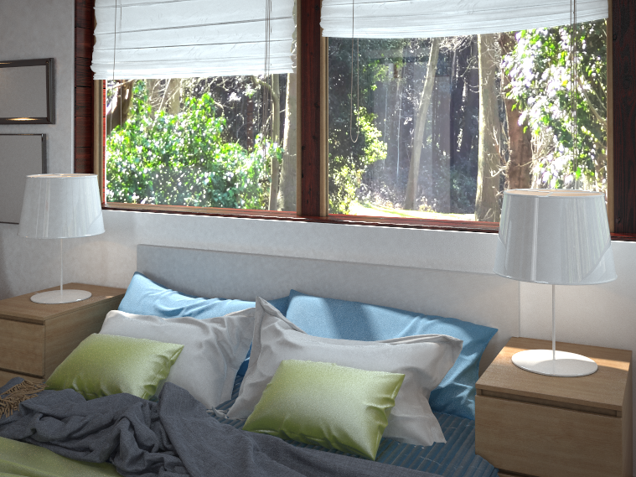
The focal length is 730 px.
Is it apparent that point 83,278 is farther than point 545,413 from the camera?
Yes

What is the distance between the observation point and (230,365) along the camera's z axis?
9.80 ft

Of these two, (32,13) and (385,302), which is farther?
(32,13)

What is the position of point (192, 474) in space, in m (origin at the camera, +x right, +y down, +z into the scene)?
(-0.32, 0.59, 1.97)

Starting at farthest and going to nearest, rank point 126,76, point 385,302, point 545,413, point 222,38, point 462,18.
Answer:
point 126,76
point 222,38
point 385,302
point 462,18
point 545,413

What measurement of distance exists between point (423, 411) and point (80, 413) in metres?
1.13

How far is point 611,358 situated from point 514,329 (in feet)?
1.24

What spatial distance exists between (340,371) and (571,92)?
137 centimetres

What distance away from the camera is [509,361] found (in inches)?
104

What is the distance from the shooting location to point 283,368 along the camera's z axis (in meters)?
2.63

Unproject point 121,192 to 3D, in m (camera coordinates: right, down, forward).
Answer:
(-1.06, -0.25, 3.94)

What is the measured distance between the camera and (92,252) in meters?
3.89

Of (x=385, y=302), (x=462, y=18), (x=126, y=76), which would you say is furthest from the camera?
(x=126, y=76)

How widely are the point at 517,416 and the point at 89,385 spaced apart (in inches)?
59.9

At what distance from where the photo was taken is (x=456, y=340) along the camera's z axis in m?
2.70

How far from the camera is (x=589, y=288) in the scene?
284 centimetres

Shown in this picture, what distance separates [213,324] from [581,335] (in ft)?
4.67

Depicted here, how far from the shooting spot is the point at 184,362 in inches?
114

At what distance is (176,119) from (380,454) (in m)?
2.05

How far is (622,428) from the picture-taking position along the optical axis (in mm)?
2260

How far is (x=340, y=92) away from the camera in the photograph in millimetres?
3315

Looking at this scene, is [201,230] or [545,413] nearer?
[545,413]

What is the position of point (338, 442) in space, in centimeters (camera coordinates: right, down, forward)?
(6, 62, 239)
